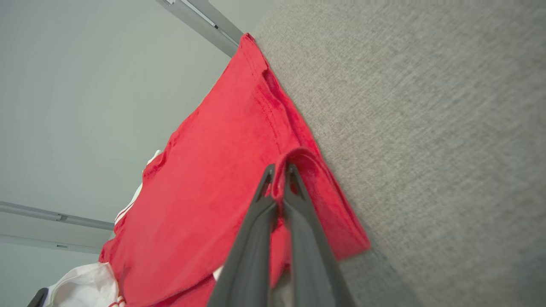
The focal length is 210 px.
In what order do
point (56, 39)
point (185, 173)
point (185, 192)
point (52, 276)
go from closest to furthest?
point (185, 192)
point (185, 173)
point (56, 39)
point (52, 276)

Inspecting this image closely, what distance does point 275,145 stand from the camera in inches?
5.36

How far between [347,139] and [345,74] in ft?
0.139

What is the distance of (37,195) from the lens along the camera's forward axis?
0.759 metres

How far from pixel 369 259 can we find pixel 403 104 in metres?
0.067

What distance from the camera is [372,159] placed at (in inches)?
3.65

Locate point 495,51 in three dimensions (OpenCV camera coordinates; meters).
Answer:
(0.083, -0.037, 0.074)

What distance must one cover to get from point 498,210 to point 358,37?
10.9 centimetres

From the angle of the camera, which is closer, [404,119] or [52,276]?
[404,119]

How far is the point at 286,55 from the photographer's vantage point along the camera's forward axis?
7.03 inches

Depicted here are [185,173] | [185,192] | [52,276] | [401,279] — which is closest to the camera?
[401,279]

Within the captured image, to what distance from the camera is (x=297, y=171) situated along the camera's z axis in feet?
0.315

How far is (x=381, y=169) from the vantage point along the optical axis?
3.48 inches

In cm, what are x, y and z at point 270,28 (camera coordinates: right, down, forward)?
(-0.2, -13.6, 23.2)

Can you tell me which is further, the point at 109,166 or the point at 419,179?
the point at 109,166

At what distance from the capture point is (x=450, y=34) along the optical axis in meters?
0.087

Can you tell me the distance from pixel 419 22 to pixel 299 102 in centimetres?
7.4

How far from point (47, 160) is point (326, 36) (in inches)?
38.11

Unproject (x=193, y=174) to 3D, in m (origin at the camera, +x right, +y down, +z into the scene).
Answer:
(-0.078, 0.022, 0.209)

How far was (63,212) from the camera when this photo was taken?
85.5 cm

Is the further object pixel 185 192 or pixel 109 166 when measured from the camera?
pixel 109 166

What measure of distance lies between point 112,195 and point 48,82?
0.497m

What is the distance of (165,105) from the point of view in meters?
0.658
